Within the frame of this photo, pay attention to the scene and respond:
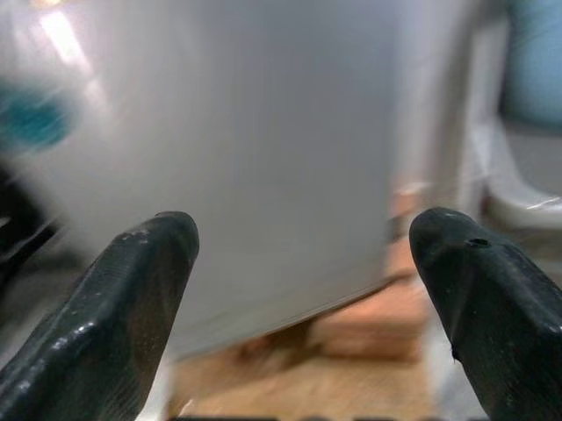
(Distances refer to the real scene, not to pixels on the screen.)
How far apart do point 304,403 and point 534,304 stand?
83.7 cm

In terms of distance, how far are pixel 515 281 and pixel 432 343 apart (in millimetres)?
783

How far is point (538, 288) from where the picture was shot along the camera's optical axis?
0.06 meters

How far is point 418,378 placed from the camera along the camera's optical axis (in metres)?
0.78

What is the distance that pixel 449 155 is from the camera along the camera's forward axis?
96.4 cm

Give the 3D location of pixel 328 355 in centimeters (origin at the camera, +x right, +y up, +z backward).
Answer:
(10.7, -34.8, -84.6)

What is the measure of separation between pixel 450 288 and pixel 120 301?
70 mm

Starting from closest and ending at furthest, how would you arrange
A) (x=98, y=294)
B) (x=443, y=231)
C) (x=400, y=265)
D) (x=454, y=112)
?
1. (x=98, y=294)
2. (x=443, y=231)
3. (x=400, y=265)
4. (x=454, y=112)

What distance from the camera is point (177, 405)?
2.661 feet

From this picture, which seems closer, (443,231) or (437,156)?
(443,231)

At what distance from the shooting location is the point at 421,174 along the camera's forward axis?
1.01 meters

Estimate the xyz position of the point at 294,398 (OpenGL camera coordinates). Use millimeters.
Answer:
(24, -425, -795)

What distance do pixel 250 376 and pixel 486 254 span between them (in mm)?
864

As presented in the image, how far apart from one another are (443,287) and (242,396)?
84.1 centimetres

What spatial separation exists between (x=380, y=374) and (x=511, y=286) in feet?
2.76

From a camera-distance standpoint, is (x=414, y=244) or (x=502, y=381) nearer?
(x=502, y=381)

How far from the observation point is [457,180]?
3.257 feet

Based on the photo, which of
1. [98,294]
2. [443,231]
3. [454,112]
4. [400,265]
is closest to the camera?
[98,294]

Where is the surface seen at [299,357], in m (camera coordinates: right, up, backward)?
(0.036, -0.355, -0.853)

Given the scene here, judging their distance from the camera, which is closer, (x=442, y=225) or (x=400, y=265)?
(x=442, y=225)

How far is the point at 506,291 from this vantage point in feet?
0.20

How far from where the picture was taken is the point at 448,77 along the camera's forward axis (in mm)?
863

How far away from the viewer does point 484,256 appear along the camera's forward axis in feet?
0.23
